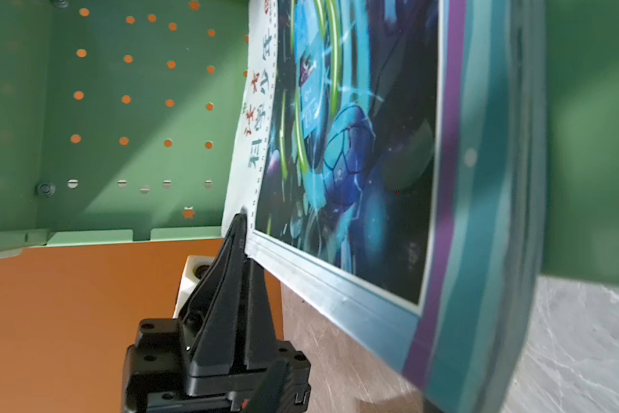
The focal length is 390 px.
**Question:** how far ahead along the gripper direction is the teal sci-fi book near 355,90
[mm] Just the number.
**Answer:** 62

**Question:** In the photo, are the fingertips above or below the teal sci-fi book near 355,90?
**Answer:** below

